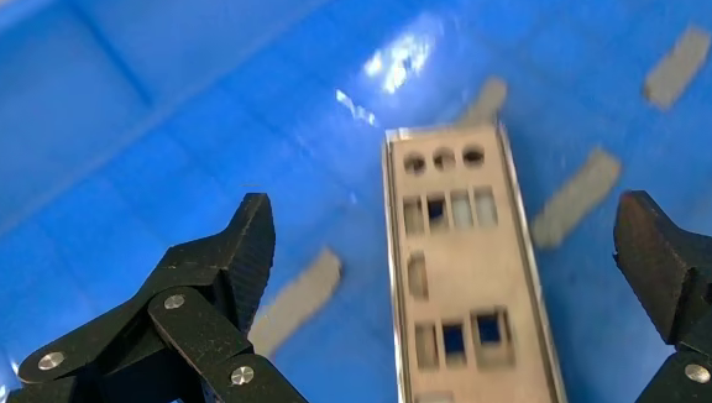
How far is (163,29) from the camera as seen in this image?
23.1 centimetres

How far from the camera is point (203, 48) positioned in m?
0.25

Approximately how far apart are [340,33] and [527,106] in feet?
0.32

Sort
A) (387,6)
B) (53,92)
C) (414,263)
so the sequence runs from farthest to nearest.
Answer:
(387,6), (53,92), (414,263)

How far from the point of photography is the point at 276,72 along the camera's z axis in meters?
0.26

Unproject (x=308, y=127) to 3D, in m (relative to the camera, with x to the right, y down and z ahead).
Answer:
(-0.020, -0.032, 0.235)

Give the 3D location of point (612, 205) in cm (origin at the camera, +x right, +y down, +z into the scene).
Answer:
(9.3, 0.2, 18.7)

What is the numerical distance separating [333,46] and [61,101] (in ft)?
0.38

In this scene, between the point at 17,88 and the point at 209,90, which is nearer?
the point at 17,88

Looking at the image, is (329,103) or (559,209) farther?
(329,103)

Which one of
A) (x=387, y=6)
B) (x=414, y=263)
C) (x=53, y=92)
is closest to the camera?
(x=414, y=263)

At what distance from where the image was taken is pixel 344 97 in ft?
0.79

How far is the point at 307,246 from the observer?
20.7 cm

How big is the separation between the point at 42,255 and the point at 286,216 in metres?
0.10

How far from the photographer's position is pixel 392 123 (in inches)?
8.94

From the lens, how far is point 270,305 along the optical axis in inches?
7.83

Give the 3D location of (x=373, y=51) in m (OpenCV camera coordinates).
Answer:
(0.009, -0.070, 0.249)

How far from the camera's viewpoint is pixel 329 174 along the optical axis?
221 mm

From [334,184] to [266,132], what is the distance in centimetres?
4.3

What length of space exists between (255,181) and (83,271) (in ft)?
0.24

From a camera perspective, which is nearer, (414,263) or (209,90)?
(414,263)

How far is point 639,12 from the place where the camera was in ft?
0.74

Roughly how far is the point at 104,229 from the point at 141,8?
9.0 centimetres
